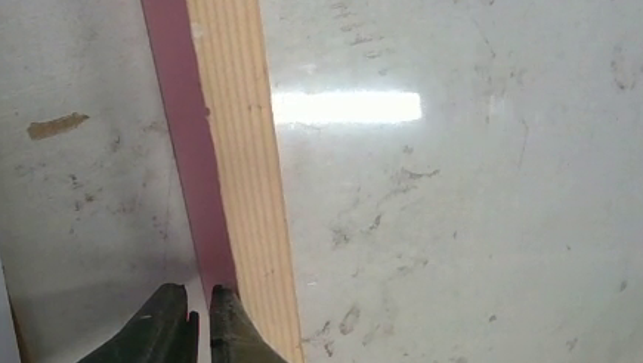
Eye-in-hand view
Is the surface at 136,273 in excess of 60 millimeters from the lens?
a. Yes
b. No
a.
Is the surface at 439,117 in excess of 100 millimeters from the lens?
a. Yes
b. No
a.
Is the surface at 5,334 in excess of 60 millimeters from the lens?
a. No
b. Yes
b.
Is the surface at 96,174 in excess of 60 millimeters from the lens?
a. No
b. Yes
b.
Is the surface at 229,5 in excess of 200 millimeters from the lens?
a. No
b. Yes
a.
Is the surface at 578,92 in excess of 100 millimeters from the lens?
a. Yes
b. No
a.
